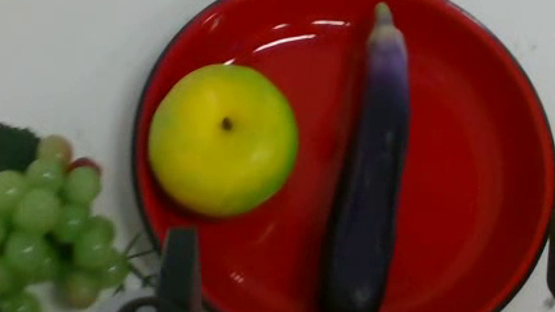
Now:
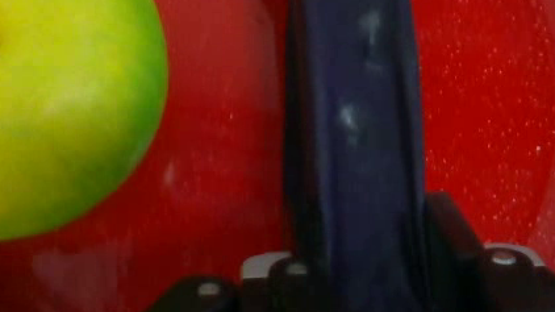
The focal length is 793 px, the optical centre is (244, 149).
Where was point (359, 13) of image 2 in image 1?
[384, 132]
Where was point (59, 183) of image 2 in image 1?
[253, 187]
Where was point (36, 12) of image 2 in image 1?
[253, 117]
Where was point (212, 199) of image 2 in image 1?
[305, 219]
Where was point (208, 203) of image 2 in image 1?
[303, 221]
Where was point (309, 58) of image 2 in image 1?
[360, 150]
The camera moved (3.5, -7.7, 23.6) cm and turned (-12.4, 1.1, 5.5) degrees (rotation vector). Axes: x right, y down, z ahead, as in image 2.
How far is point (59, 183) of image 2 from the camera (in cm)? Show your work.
Match in image 1: (253, 187)
Lens distortion: small
Without the rotation = (253, 187) rotated by (12.4, -1.1, -5.5) degrees = (233, 14)
Parallax in x = 233 - 59 = 174 px
Pixels from centre = 233 - 244 = -11 px
Depth = (focal length × move right - pixels from centre × move ahead) / parallax = (793 × 3.5 - (-11) × 23.6) / 174 = (2775.5 - (-259.6)) / 174 = 3035.1 / 174 = 17.4 cm
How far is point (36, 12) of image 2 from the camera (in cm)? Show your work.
Match in image 1: (253, 117)
Lens distortion: small
Without the rotation = (253, 117) rotated by (12.4, -1.1, -5.5) degrees = (226, -59)
Parallax in x = 226 - 36 = 190 px
Pixels from centre = 226 - 244 = -18 px
Depth = (focal length × move right - pixels from centre × move ahead) / parallax = (793 × 3.5 - (-18) × 23.6) / 190 = (2775.5 - (-424.8)) / 190 = 3200.3 / 190 = 16.8 cm
